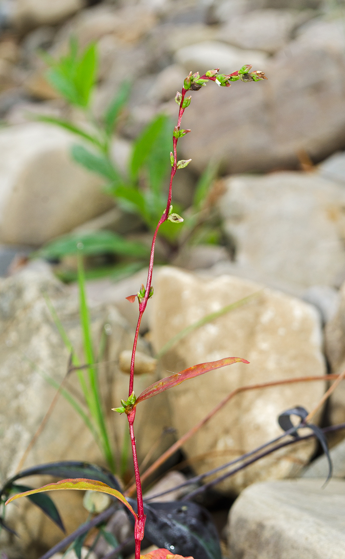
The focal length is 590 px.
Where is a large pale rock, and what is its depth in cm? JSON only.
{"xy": [245, 338], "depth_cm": 23.9}
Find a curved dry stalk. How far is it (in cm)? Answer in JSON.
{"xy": [214, 411], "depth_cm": 18.5}
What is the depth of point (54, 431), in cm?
21.5
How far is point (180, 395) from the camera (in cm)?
23.2
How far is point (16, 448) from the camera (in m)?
0.209
